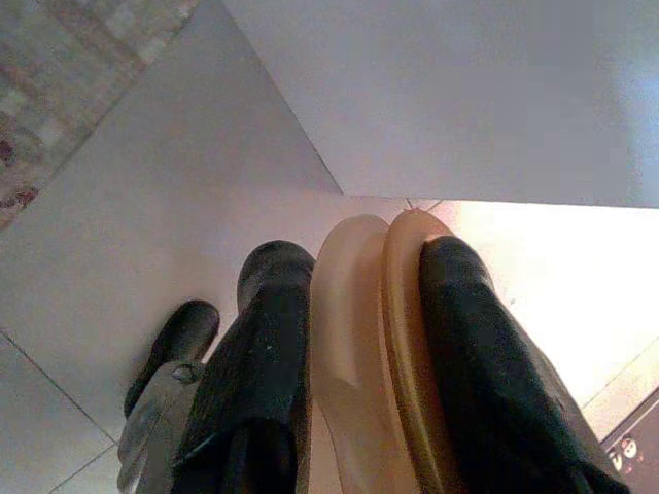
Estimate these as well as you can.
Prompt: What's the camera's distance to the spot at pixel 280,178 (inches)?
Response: The spot at pixel 280,178 sits about 24.2in away.

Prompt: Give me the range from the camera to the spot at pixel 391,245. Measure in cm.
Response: It's about 8.6cm away.

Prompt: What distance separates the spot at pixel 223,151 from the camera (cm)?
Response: Approximately 59.1cm.

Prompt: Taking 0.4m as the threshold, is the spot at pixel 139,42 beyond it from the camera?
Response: yes

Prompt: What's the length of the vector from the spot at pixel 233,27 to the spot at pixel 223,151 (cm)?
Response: Just about 16.7cm.

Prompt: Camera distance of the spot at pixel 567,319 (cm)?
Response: Somewhere near 84.6cm.

